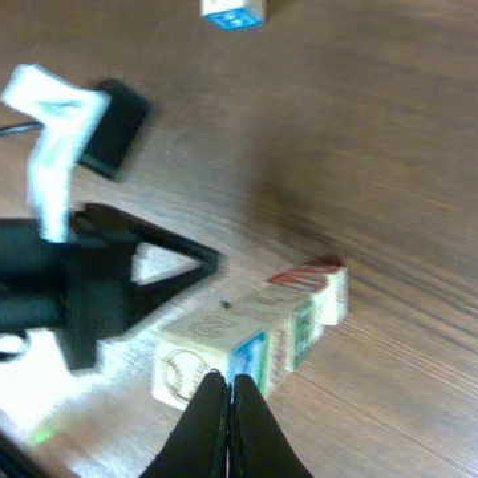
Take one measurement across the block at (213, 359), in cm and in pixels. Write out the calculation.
Real span ~ 4.1 cm
Endpoints: (156, 359), (267, 359)
Apparent span = 267 - 156 = 111 px
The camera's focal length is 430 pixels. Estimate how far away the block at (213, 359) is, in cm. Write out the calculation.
Depth = focal length * real span / apparent span = 430 * 4.1 / 111 = 15.9 cm
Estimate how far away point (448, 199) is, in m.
0.241
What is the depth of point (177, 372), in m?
0.148
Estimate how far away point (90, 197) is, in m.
0.367
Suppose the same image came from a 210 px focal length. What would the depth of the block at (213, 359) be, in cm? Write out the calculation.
Depth = focal length * real span / apparent span = 210 * 4.1 / 111 = 7.8 cm
